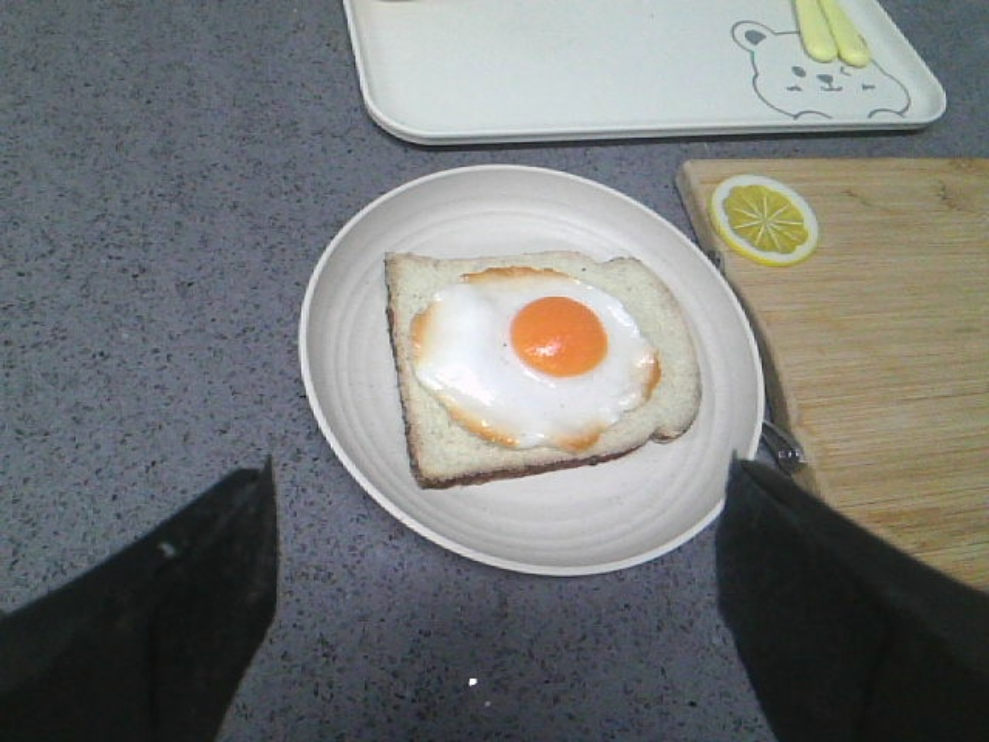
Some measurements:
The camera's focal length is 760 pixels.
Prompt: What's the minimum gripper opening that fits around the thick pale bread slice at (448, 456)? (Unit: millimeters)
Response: The thick pale bread slice at (448, 456) measures 134 mm across.

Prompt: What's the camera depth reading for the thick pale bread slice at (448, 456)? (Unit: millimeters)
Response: Along the camera's viewing axis, the thick pale bread slice at (448, 456) is 294 mm out.

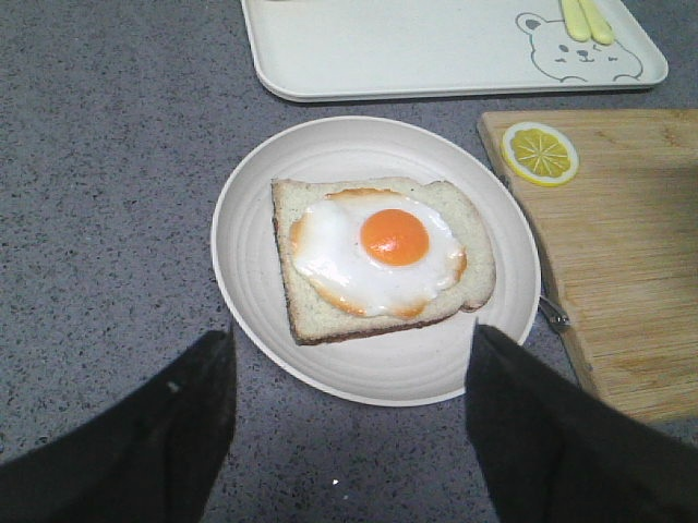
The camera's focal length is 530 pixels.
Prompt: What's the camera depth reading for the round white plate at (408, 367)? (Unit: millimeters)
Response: Along the camera's viewing axis, the round white plate at (408, 367) is 302 mm out.

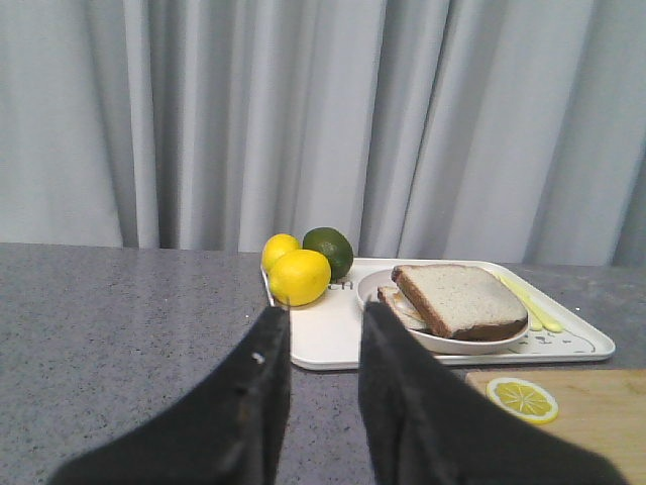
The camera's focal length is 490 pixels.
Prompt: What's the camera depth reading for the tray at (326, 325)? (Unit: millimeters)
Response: Along the camera's viewing axis, the tray at (326, 325) is 552 mm out.

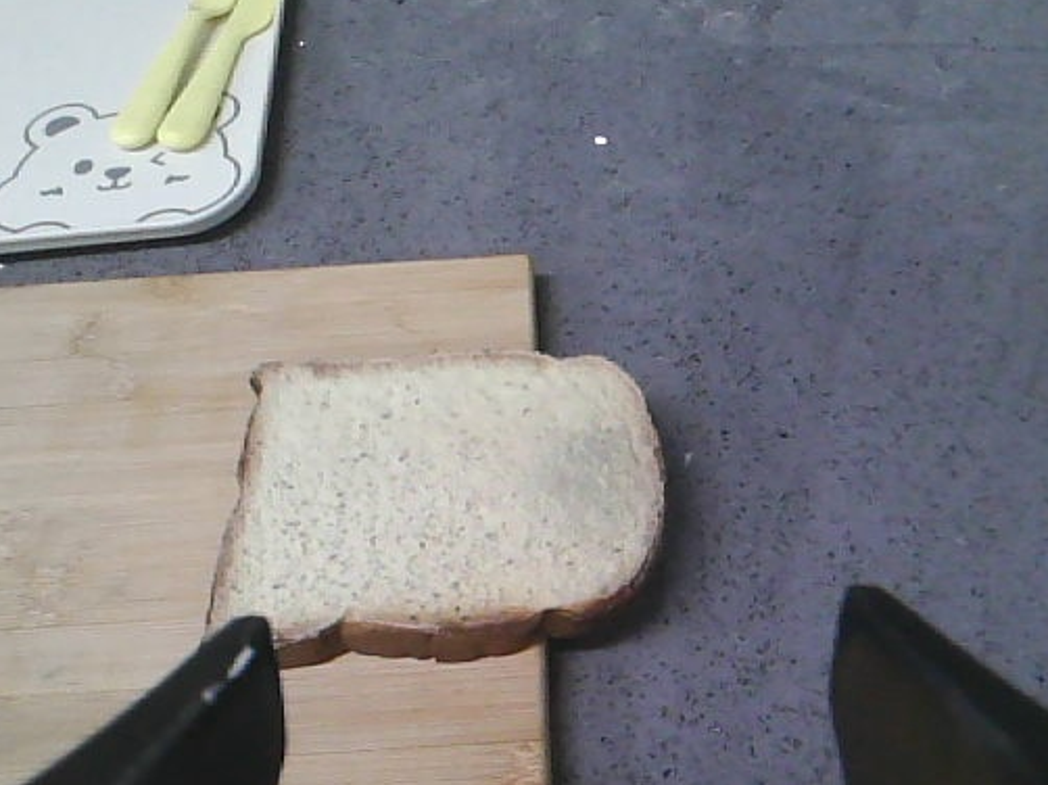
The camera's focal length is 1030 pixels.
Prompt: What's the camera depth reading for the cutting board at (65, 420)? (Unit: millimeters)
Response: Along the camera's viewing axis, the cutting board at (65, 420) is 376 mm out.

